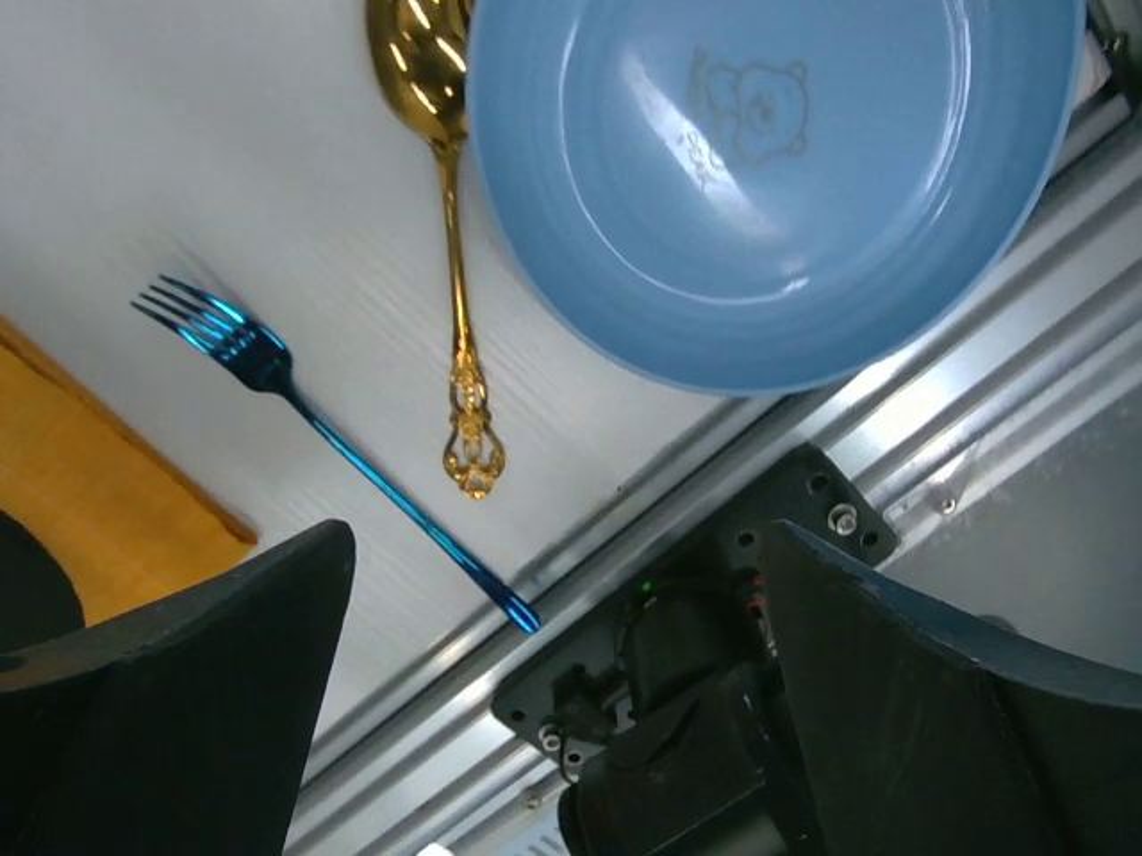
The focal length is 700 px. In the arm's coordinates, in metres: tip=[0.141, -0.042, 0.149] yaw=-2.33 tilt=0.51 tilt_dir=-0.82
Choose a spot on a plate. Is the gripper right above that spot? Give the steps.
Plate: pixel (746, 191)
Where the gripper would land: (545, 360)
Error right in the image ≈ 0.074 m
Error up in the image ≈ 0.066 m
Image right, in the arm's axes = (cos(yaw), sin(yaw)) = (cos(-2.33), sin(-2.33)) = (-0.688, -0.725)
Image up, in the arm's axes = (-sin(yaw), cos(yaw)) = (0.725, -0.688)
Move = error right × image right + error up × image up = 0.074 × (-0.688, -0.725) + 0.066 × (0.725, -0.688) = (-0.003, -0.099) m
Target = tip + move = (0.141, -0.042) + (-0.003, -0.099) = (0.138, -0.141) m
Length of the move = √((-0.003)² + (-0.099)²) = 0.099 m
Lined up (within 0.02 m)? 0.099 ≥ 0.02, so no
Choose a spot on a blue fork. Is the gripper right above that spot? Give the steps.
Blue fork: pixel (223, 330)
Where the gripper would land: (545, 360)
Error right in the image ≈ -0.122 m
Error up in the image ≈ 0.014 m
Image right, in the arm's axes = (cos(yaw), sin(yaw)) = (cos(-2.33), sin(-2.33)) = (-0.688, -0.725)
Image up, in the arm's axes = (-sin(yaw), cos(yaw)) = (0.725, -0.688)
Move = error right × image right + error up × image up = -0.122 × (-0.688, -0.725) + 0.014 × (0.725, -0.688) = (0.094, 0.079) m
Target = tip + move = (0.141, -0.042) + (0.094, 0.079) = (0.235, 0.037) m
Length of the move = √(0.094² + 0.079²) = 0.123 m
Lined up (within 0.02 m)? 0.123 ≥ 0.02, so no
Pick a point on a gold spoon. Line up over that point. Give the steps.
Gold spoon: pixel (418, 36)
Where the gripper would land: (545, 360)
Error right in the image ≈ -0.041 m
Error up in the image ≈ 0.111 m
Image right, in the arm's axes = (cos(yaw), sin(yaw)) = (cos(-2.33), sin(-2.33)) = (-0.688, -0.725)
Image up, in the arm's axes = (-sin(yaw), cos(yaw)) = (0.725, -0.688)
Move = error right × image right + error up × image up = -0.041 × (-0.688, -0.725) + 0.111 × (0.725, -0.688) = (0.109, -0.047) m
Target = tip + move = (0.141, -0.042) + (0.109, -0.047) = (0.250, -0.089) m
Length of the move = √(0.109² + (-0.047)²) = 0.119 m
Lined up to begin with (within 0.02 m)? 0.119 ≥ 0.02, so no
